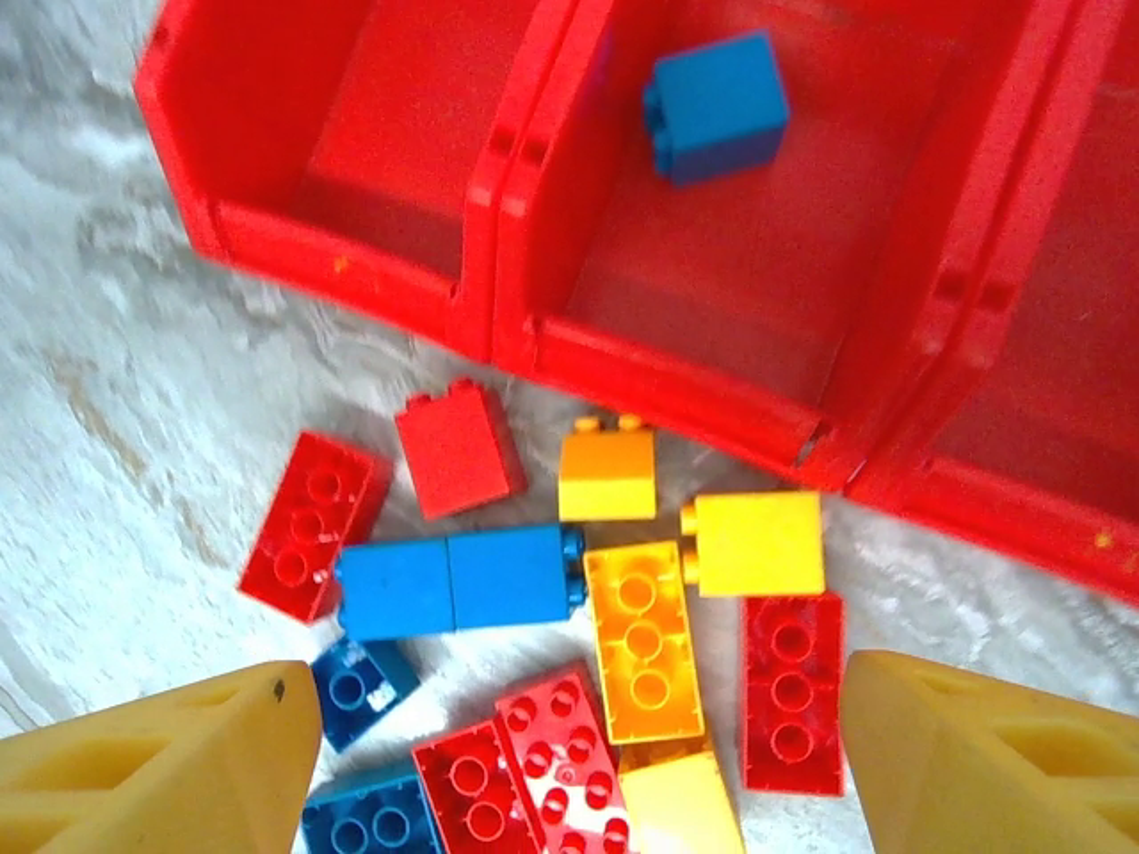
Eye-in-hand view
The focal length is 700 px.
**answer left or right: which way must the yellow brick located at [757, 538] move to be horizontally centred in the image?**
left

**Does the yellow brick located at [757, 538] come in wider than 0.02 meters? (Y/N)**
Y

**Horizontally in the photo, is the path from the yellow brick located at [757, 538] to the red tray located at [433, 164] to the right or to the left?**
left

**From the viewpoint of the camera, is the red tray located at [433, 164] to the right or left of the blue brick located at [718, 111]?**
left

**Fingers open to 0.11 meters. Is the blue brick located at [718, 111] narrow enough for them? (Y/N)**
Y

